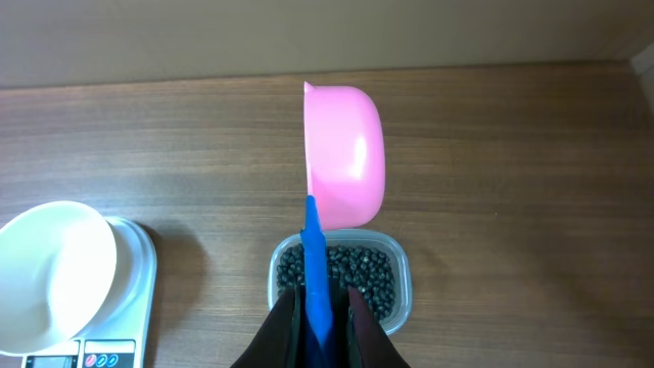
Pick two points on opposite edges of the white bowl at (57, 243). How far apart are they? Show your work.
Actual span ≈ 16.4 cm
Edges: (58, 201), (58, 342)
Span in pixels = 342 - 201 = 141 px
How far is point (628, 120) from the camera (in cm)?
50.3
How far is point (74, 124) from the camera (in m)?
0.562
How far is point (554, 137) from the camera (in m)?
0.501
